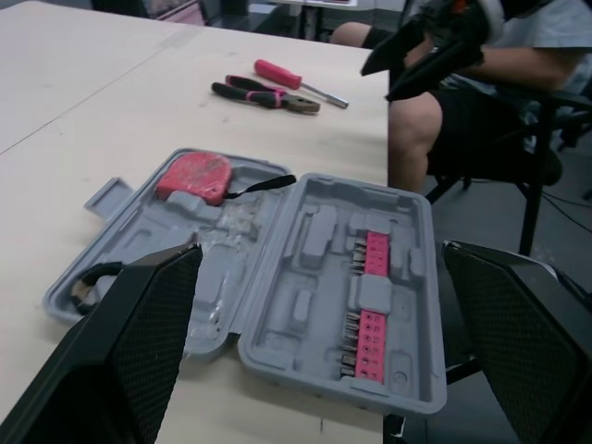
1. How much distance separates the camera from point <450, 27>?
316 mm.
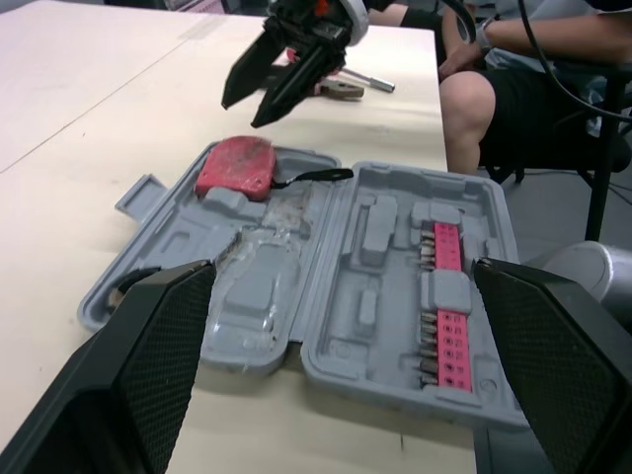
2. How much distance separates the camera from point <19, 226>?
289 mm.
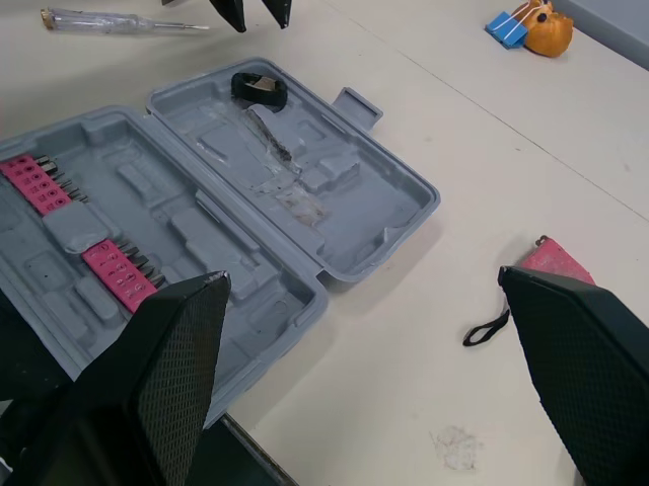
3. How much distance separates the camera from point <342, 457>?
197 mm.
